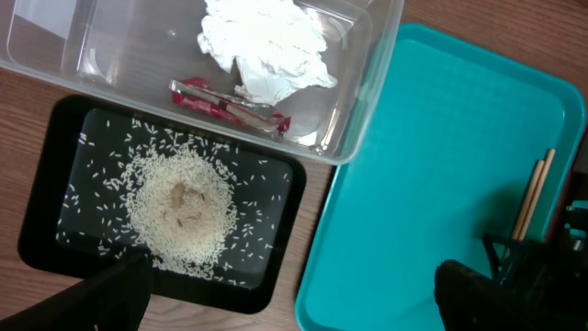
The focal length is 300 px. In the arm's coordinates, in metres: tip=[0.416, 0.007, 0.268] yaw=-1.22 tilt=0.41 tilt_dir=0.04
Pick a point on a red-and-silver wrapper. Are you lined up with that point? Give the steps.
Red-and-silver wrapper: pixel (245, 113)
Going straight down, the gripper lands at: (263, 179)
Offset right in the picture ~ -0.020 m
Offset up in the picture ~ 0.072 m
Picture right, in the arm's axes = (cos(yaw), sin(yaw)) = (cos(-1.22), sin(-1.22)) = (0.344, -0.939)
Picture up, in the arm's axes = (-sin(yaw), cos(yaw)) = (0.939, 0.344)
Move = offset right * picture right + offset up * picture up = -0.020 * (0.344, -0.939) + 0.072 * (0.939, 0.344) = (0.061, 0.044) m
Goal = tip + move = (0.416, 0.007) + (0.061, 0.044) = (0.477, 0.051) m
Distance to move = sqrt(0.061**2 + 0.044**2) = 0.075 m
Lined up (within 0.02 m)? 0.075 >= 0.02, so no
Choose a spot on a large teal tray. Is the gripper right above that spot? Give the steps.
Large teal tray: pixel (474, 114)
Going straight down, the gripper lands at: (263, 179)
Offset right in the picture ~ 0.274 m
Offset up in the picture ~ 0.085 m
Picture right, in the arm's axes = (cos(yaw), sin(yaw)) = (cos(-1.22), sin(-1.22)) = (0.344, -0.939)
Picture up, in the arm's axes = (-sin(yaw), cos(yaw)) = (0.939, 0.344)
Move = offset right * picture right + offset up * picture up = 0.274 * (0.344, -0.939) + 0.085 * (0.939, 0.344) = (0.174, -0.228) m
Goal = tip + move = (0.416, 0.007) + (0.174, -0.228) = (0.590, -0.221) m
Distance to move = sqrt(0.174**2 + (-0.228)**2) = 0.287 m
Lined up (within 0.02 m)? 0.287 >= 0.02, so no
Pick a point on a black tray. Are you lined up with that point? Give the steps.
Black tray: pixel (60, 254)
Going straight down, the gripper lands at: (263, 179)
Offset right in the picture ~ -0.234 m
Offset up in the picture ~ -0.087 m
Picture right, in the arm's axes = (cos(yaw), sin(yaw)) = (cos(-1.22), sin(-1.22)) = (0.344, -0.939)
Picture up, in the arm's axes = (-sin(yaw), cos(yaw)) = (0.939, 0.344)
Move = offset right * picture right + offset up * picture up = -0.234 * (0.344, -0.939) + (-0.087) * (0.939, 0.344) = (-0.162, 0.190) m
Goal = tip + move = (0.416, 0.007) + (-0.162, 0.190) = (0.254, 0.197) m
Distance to move = sqrt((-0.162)**2 + 0.190**2) = 0.250 m
Lined up (within 0.02 m)? 0.250 >= 0.02, so no
